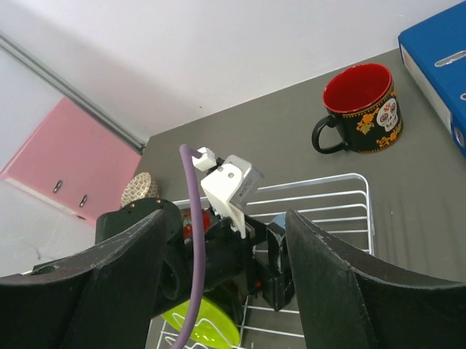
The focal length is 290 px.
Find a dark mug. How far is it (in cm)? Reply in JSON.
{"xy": [362, 92], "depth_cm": 49.3}
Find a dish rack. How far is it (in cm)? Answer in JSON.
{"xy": [336, 201], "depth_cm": 48.2}
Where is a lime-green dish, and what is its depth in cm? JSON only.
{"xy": [215, 331], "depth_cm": 41.3}
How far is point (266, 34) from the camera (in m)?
0.627
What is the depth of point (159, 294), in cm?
25.1
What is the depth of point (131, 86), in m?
0.843
